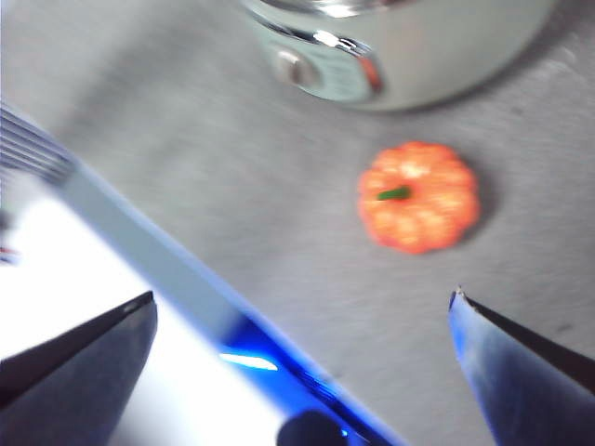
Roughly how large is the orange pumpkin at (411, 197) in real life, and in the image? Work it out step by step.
Physical size ≈ 8.1 cm
Edges: (360, 197), (477, 197)
Apparent size = 477 - 360 = 117 px
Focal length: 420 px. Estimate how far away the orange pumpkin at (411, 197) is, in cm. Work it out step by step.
Distance = focal length * physical size / apparent size = 420 * 8.1 / 117 = 29.1 cm
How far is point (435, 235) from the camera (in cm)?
28.9
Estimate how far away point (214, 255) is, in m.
0.384
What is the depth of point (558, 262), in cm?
29.0
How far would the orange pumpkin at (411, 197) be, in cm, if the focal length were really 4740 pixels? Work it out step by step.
Distance = focal length * physical size / apparent size = 4740 * 8.1 / 117 = 328.2 cm
